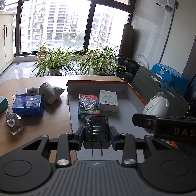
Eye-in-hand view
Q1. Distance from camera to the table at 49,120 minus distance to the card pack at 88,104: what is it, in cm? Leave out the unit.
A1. -5.1

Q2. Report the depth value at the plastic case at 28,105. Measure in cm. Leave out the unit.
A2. 25.9

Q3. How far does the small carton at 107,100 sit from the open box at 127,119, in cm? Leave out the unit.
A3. 8.3

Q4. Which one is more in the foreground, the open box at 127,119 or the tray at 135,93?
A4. open box

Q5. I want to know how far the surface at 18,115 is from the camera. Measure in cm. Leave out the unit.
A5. 25.1

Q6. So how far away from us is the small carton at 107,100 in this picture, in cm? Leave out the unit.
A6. 34.3

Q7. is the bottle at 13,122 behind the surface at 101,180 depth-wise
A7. yes

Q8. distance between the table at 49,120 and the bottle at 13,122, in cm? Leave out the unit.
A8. 9.7

